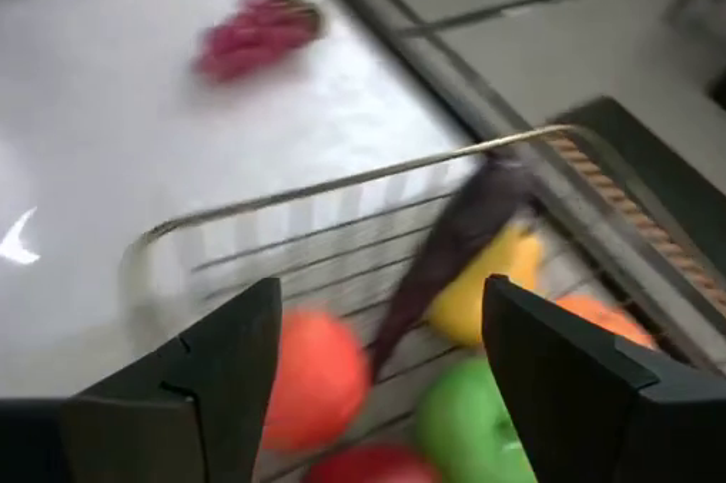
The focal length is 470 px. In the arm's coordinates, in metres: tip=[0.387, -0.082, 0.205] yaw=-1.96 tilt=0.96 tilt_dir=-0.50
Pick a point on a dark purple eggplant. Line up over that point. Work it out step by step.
Dark purple eggplant: pixel (485, 204)
Spot straight below the gripper: (322, 430)
Gap right in the image ~ 0.079 m
Gap up in the image ~ 0.104 m
Image right, in the arm's axes = (cos(yaw), sin(yaw)) = (cos(-1.96), sin(-1.96)) = (-0.379, -0.925)
Image up, in the arm's axes = (-sin(yaw), cos(yaw)) = (0.925, -0.379)
Move = gap right * image right + gap up * image up = 0.079 * (-0.379, -0.925) + 0.104 * (0.925, -0.379) = (0.066, -0.112) m
Target = tip + move = (0.387, -0.082) + (0.066, -0.112) = (0.453, -0.194) m
Length of the move = sqrt(0.066**2 + (-0.112)**2) = 0.130 m
Lined up before the move (within 0.02 m)? 0.130 >= 0.02, so no
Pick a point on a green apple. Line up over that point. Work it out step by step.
Green apple: pixel (469, 442)
Spot straight below the gripper: (322, 430)
Gap right in the image ~ 0.073 m
Gap up in the image ~ -0.007 m
Image right, in the arm's axes = (cos(yaw), sin(yaw)) = (cos(-1.96), sin(-1.96)) = (-0.379, -0.925)
Image up, in the arm's axes = (-sin(yaw), cos(yaw)) = (0.925, -0.379)
Move = gap right * image right + gap up * image up = 0.073 * (-0.379, -0.925) + (-0.007) * (0.925, -0.379) = (-0.034, -0.065) m
Target = tip + move = (0.387, -0.082) + (-0.034, -0.065) = (0.353, -0.147) m
Length of the move = sqrt((-0.034)**2 + (-0.065)**2) = 0.073 m
Lined up before the move (within 0.02 m)? 0.073 >= 0.02, so no
